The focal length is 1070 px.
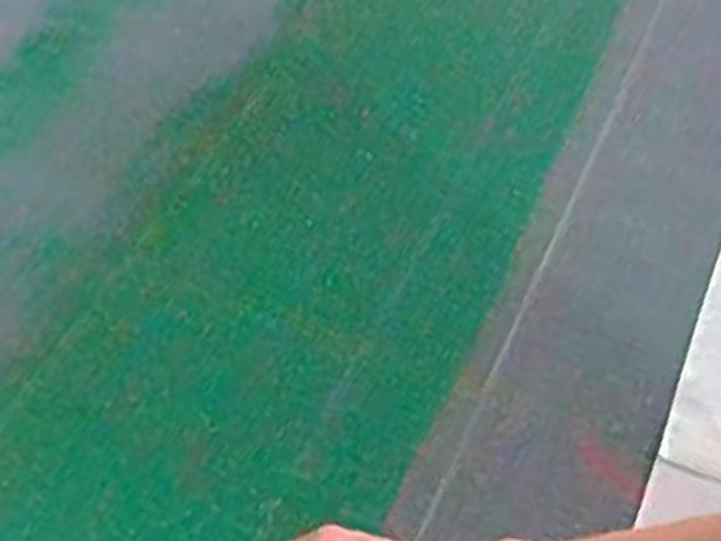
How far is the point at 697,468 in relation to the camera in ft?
2.09

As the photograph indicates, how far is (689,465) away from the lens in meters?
0.64

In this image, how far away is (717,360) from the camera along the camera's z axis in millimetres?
691

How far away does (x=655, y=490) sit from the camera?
64.0 centimetres
